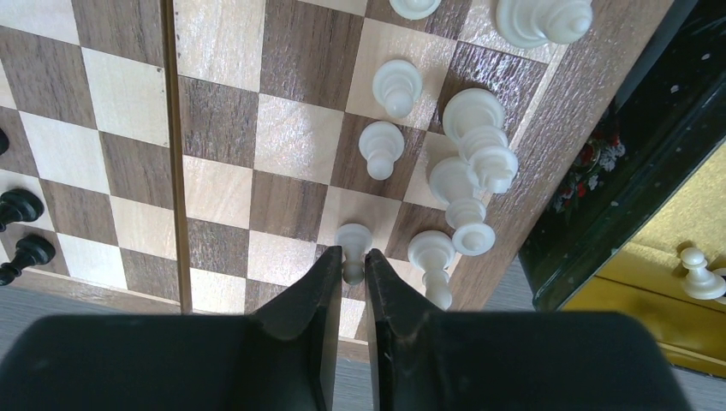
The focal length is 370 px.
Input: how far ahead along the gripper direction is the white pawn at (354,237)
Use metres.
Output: 0.006 m
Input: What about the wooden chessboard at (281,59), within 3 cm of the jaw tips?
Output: no
